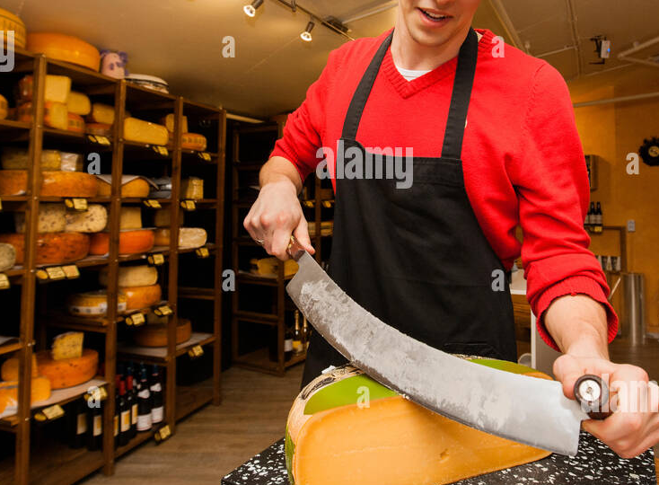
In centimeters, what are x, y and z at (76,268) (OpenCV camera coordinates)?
(-150, 14, 310)

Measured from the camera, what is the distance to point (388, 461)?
2.84 ft

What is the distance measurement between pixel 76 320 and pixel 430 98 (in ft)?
10.2

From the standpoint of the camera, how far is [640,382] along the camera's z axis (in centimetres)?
60

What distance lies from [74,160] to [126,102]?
0.88 m

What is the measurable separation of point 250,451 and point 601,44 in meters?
4.35

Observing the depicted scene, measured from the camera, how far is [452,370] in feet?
2.53

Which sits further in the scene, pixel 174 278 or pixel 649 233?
pixel 649 233

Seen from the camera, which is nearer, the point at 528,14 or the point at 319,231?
the point at 528,14

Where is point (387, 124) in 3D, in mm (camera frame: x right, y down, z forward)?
(126, -252, 1019)

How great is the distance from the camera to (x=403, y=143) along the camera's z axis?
3.29 ft

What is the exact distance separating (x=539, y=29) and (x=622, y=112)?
9.95 ft

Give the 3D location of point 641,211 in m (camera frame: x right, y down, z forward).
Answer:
(4.14, -0.42, 6.20)

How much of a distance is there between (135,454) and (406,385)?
3.41 m

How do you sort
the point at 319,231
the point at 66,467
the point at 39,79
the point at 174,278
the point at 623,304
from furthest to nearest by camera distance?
the point at 623,304
the point at 319,231
the point at 174,278
the point at 66,467
the point at 39,79

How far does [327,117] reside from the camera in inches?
44.7

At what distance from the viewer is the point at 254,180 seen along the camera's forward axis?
5291 millimetres

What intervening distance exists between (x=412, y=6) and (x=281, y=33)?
2759mm

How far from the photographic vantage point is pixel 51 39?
9.63ft

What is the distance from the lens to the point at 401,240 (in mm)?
1053

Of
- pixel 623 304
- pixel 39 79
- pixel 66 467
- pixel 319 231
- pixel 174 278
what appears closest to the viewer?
pixel 39 79

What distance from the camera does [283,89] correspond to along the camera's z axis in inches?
186

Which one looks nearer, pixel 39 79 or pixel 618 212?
pixel 39 79
